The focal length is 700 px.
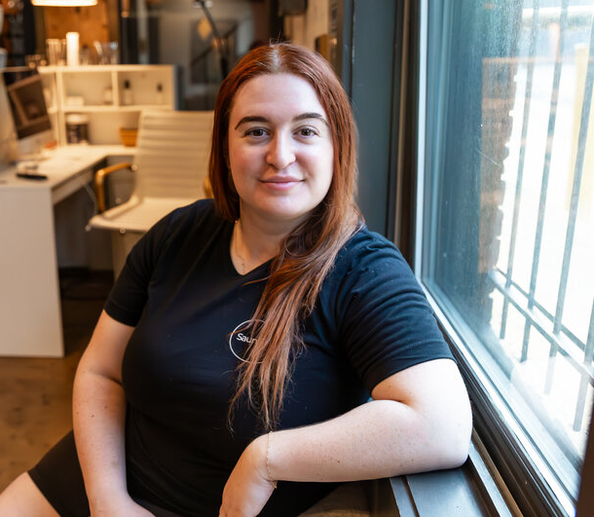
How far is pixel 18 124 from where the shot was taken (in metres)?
3.66

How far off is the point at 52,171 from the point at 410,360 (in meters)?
3.02

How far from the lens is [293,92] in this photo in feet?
3.88

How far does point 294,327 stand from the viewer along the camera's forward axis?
3.75ft

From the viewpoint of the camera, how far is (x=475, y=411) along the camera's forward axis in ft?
4.04

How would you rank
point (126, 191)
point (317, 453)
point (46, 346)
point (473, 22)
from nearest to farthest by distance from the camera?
point (317, 453) < point (473, 22) < point (46, 346) < point (126, 191)

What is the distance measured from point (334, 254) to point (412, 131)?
2.27 feet

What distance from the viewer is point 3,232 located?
3238 mm

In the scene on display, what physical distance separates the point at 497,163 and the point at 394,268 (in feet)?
0.94

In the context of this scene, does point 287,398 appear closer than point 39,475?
Yes

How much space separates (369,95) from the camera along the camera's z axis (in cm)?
183

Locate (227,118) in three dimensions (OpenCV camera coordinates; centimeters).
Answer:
(-13, -26, 129)

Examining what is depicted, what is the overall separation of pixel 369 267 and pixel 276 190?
20cm

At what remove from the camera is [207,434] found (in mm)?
1172

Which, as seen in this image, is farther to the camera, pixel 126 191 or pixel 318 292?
pixel 126 191

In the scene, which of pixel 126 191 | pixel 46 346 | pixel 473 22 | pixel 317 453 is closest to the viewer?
pixel 317 453

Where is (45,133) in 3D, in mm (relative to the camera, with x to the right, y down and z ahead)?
(-1626, -805, 4480)

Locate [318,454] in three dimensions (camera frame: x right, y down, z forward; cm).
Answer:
(3, 28, 100)

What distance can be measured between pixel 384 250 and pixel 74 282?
354 centimetres

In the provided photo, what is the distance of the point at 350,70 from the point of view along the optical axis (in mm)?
1817

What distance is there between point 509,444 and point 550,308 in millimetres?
217

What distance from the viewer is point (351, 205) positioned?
1250 millimetres

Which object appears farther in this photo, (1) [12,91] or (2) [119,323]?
(1) [12,91]
